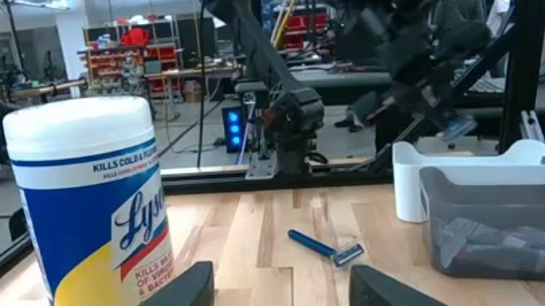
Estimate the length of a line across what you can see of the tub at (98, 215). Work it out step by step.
Real size ≈ 9.3 cm
Edge pixels: (30, 233), (163, 203)
Size in the image = √((163 - 30)² + (233 - 203)²) = 136 px
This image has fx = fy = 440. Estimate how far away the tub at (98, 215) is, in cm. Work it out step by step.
Distance from the camera = focal length × real size / size in the image = 440 × 9.3 / 136 = 30.1 cm
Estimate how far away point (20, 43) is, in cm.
370.6
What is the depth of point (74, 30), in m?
3.713
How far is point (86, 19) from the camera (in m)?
3.709
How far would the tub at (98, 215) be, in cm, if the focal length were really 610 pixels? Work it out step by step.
Distance from the camera = focal length × real size / size in the image = 610 × 9.3 / 136 = 41.7 cm
